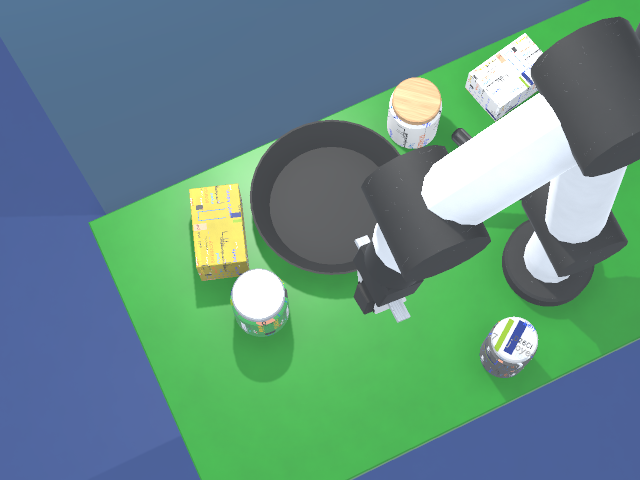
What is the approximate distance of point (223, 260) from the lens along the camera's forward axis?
1567 millimetres

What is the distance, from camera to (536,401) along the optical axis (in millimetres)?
2479

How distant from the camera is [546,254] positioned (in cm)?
149.7

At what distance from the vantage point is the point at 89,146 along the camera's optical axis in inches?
88.73

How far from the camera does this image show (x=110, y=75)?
2033mm

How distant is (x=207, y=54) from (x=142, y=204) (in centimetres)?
55.0

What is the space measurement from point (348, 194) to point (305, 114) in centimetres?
97.1

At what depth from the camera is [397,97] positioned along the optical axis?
63.32 inches

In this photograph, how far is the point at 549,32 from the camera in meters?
1.751

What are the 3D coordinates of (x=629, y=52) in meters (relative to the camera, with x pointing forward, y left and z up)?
(0.973, -0.270, 0.164)

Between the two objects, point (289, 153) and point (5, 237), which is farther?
point (5, 237)

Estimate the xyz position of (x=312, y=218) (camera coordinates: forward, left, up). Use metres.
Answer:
(1.658, 0.011, 0.032)

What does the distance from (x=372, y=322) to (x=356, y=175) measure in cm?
22.7

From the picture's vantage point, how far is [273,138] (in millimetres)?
2654

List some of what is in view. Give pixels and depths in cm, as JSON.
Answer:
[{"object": "box", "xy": [505, 77], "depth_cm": 167.1}, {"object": "pan", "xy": [318, 193], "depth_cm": 166.9}]

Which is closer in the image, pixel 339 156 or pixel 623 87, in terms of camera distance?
pixel 623 87

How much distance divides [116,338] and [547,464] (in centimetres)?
100.1

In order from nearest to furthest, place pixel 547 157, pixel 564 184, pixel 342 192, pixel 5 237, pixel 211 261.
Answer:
pixel 547 157 → pixel 564 184 → pixel 211 261 → pixel 342 192 → pixel 5 237
